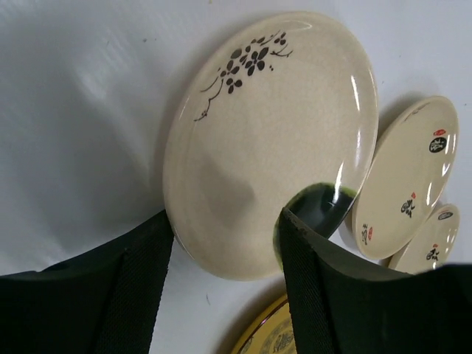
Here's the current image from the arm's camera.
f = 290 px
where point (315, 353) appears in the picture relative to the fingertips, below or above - below
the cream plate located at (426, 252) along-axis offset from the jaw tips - 8.8 cm
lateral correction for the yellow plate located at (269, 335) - right
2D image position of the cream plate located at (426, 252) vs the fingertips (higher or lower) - lower
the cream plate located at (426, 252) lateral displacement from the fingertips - right by 26.0 cm
